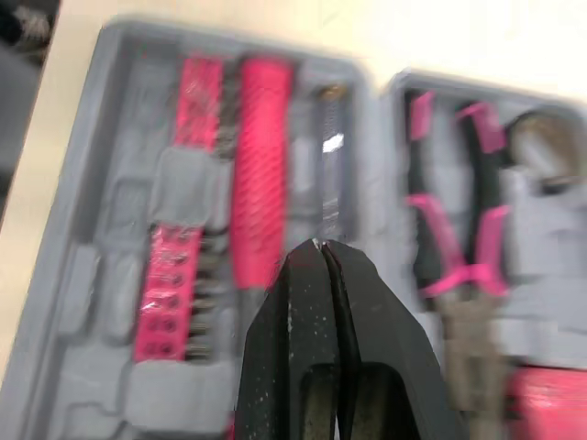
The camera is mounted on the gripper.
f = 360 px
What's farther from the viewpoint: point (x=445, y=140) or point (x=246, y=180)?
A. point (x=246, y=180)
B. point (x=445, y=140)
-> B. point (x=445, y=140)
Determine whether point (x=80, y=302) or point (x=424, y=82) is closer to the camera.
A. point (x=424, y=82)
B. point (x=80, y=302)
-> B. point (x=80, y=302)
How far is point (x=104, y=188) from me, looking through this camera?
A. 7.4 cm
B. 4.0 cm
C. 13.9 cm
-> C. 13.9 cm
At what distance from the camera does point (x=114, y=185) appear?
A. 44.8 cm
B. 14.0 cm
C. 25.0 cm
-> B. 14.0 cm
